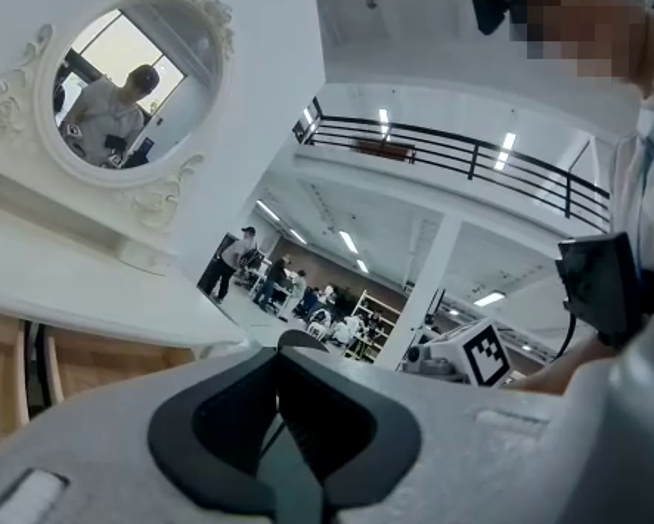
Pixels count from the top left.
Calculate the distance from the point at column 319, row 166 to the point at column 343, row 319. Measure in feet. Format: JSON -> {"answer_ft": 11.4}
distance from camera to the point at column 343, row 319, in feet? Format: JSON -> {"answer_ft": 17.0}
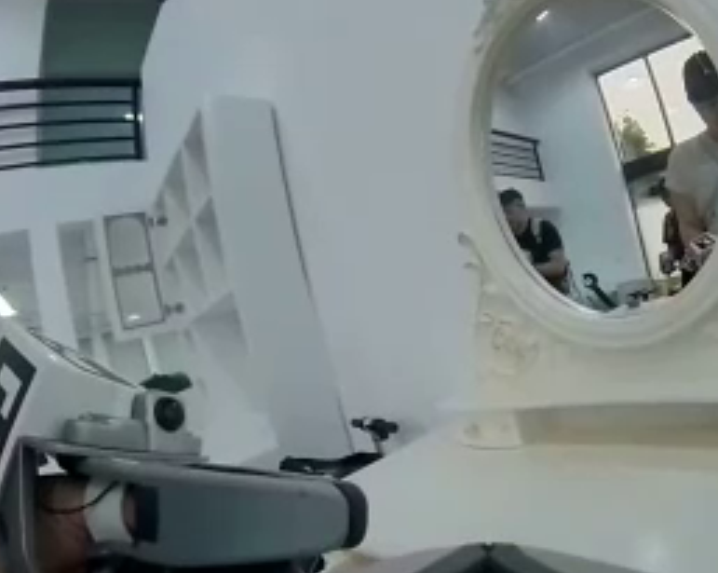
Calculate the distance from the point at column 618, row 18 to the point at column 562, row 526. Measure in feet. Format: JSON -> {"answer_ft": 2.5}
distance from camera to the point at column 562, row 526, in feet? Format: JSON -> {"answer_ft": 1.3}
